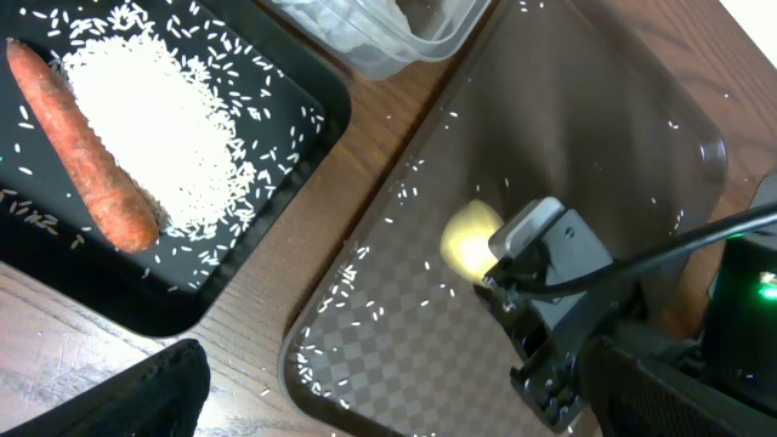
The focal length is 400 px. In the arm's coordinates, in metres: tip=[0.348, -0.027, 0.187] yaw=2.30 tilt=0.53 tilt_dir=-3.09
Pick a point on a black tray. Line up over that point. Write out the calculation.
Black tray: pixel (95, 273)
Where the gripper would land: (294, 253)
Offset right in the picture ~ -0.119 m
Offset up in the picture ~ -0.008 m
Picture right, in the arm's axes = (cos(yaw), sin(yaw)) = (cos(2.30), sin(2.30)) = (-0.666, 0.746)
Picture up, in the arm's axes = (-sin(yaw), cos(yaw)) = (-0.746, -0.666)
Move = offset right * picture right + offset up * picture up = -0.119 * (-0.666, 0.746) + (-0.008) * (-0.746, -0.666) = (0.085, -0.083) m
Target = tip + move = (0.348, -0.027) + (0.085, -0.083) = (0.433, -0.110) m
Length of the move = sqrt(0.085**2 + (-0.083)**2) = 0.119 m
Lined up before moving (within 0.02 m)? 0.119 >= 0.02, so no
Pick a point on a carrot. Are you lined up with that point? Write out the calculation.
Carrot: pixel (114, 200)
Where the gripper would land: (294, 253)
Offset right in the picture ~ -0.101 m
Offset up in the picture ~ 0.037 m
Picture right, in the arm's axes = (cos(yaw), sin(yaw)) = (cos(2.30), sin(2.30)) = (-0.666, 0.746)
Picture up, in the arm's axes = (-sin(yaw), cos(yaw)) = (-0.746, -0.666)
Move = offset right * picture right + offset up * picture up = -0.101 * (-0.666, 0.746) + 0.037 * (-0.746, -0.666) = (0.040, -0.100) m
Target = tip + move = (0.348, -0.027) + (0.040, -0.100) = (0.388, -0.127) m
Length of the move = sqrt(0.040**2 + (-0.100)**2) = 0.108 m
Lined up (within 0.02 m)? 0.108 >= 0.02, so no
